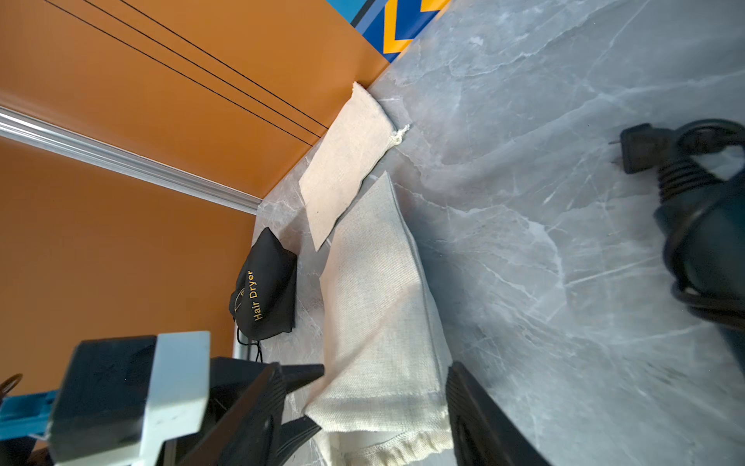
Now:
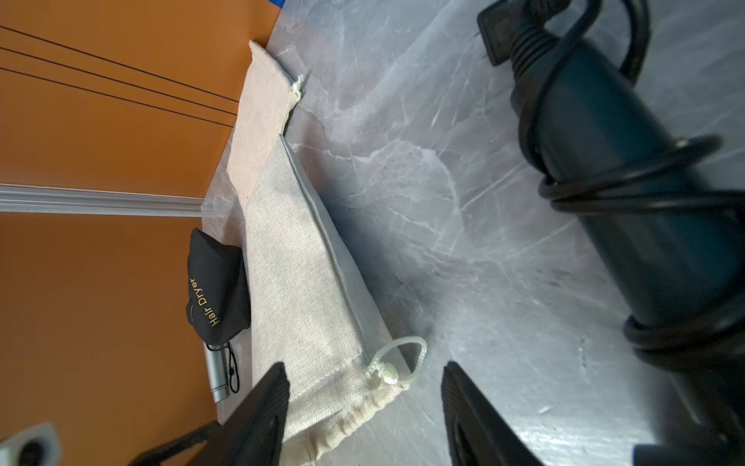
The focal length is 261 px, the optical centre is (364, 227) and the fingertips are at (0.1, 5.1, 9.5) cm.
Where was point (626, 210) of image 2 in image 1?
out of view
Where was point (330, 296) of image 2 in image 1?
[417, 325]
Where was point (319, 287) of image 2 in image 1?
[408, 311]
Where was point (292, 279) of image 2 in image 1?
[382, 300]
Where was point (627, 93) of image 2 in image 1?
out of view
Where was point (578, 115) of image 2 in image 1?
[736, 246]
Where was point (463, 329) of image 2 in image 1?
[550, 397]
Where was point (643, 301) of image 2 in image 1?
out of view
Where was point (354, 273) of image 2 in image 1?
[436, 313]
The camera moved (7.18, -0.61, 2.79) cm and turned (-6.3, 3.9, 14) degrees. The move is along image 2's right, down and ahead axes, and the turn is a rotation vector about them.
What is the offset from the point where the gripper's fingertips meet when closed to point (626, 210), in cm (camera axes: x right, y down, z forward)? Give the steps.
Same point in image 1: out of view, so can't triangulate
Depth by eye ≈ 8.1 cm
Right of the camera = (x − centre x) × depth ÷ focal length = (626 − 364) × 8.1 ÷ 261 = 8.1 cm
Down from the camera = (y − centre y) × depth ÷ focal length = (210 − 227) × 8.1 ÷ 261 = -0.5 cm
Offset = (right, down, depth) − fingertips = (8.1, -0.5, 8.1) − (0.1, 5.1, 9.5) = (8.0, -5.6, -1.4) cm
Is that point where the fingertips would close? no
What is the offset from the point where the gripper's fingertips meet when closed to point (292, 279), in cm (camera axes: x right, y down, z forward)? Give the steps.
Same point in image 1: (382, 300)
Lens distortion: small
With the camera's turn undone = (382, 300) rotated by (6.3, -3.9, -14) degrees = (377, 266)
Parallax in x = 377 − 292 = 85 px
Pixels from centre = 377 − 364 = 13 px
Depth = (focal length × move right − pixels from centre × move ahead) ÷ parallax = (261 × 7.18 − 13 × 2.79) ÷ 85 = (1873.98 − 36.27) ÷ 85 = 1837.71 ÷ 85 = 21.6 cm
Right of the camera ≈ -5.9 cm
Down from the camera ≈ 3.9 cm
Offset = (right, down, depth) − fingertips = (-5.9, 3.9, 21.6) − (0.1, 5.1, 9.5) = (-6.0, -1.2, 12.1) cm
Is that point where the fingertips would close? no
